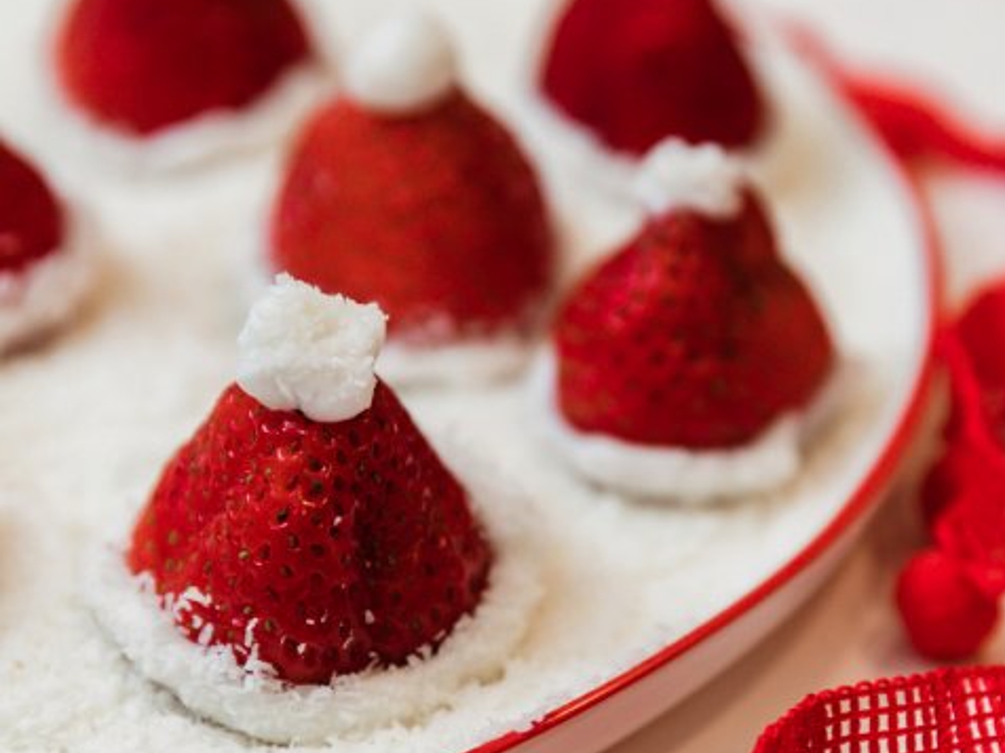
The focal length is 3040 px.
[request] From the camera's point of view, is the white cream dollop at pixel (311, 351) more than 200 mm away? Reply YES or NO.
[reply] YES
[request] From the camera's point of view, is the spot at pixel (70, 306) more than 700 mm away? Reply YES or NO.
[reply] NO
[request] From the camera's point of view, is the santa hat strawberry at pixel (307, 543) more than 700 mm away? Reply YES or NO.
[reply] NO
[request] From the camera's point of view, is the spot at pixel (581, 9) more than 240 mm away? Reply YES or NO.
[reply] YES
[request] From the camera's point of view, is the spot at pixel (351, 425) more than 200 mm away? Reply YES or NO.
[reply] YES
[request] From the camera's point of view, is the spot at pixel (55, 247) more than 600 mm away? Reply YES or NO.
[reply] NO
